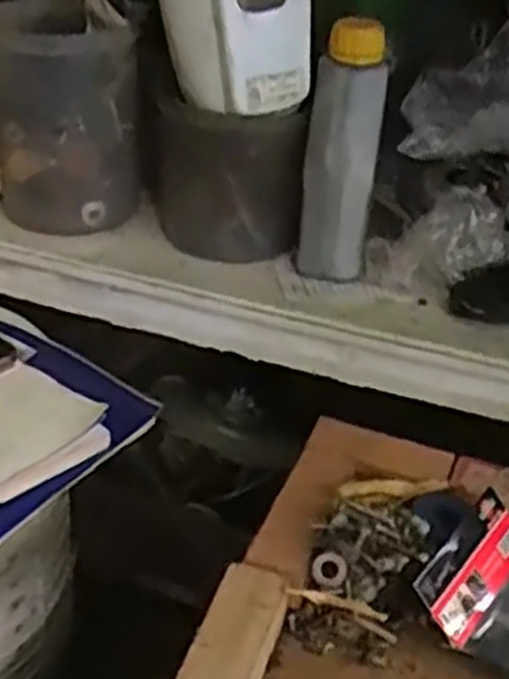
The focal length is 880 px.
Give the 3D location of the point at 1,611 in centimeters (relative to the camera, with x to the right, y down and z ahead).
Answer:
(-20.4, 22.0, 71.9)

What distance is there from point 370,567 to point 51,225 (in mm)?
422

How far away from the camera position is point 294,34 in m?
0.66

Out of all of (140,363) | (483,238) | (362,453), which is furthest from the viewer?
(140,363)

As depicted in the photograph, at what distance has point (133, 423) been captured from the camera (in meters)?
0.68

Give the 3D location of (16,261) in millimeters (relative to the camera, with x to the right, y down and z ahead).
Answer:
(-209, -68, 772)

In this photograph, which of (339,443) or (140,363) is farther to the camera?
(140,363)

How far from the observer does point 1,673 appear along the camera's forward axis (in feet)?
2.48

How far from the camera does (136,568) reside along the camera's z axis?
81.6 cm

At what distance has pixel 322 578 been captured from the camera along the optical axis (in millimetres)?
554

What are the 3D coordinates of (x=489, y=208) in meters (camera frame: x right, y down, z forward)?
(0.194, -0.109, 0.718)

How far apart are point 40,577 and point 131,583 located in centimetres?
10.5

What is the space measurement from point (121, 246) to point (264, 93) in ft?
0.63

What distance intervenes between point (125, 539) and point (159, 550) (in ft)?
0.12

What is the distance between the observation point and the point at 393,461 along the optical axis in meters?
0.64

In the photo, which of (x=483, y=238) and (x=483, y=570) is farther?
(x=483, y=238)

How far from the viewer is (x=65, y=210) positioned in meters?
0.77

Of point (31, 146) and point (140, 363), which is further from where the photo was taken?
point (140, 363)

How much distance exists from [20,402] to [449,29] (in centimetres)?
56.6

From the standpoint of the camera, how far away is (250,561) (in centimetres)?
55.8

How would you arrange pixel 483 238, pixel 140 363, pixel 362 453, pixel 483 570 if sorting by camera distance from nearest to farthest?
pixel 483 570
pixel 362 453
pixel 483 238
pixel 140 363

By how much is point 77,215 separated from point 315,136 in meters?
0.23

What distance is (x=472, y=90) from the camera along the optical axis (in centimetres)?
72.9
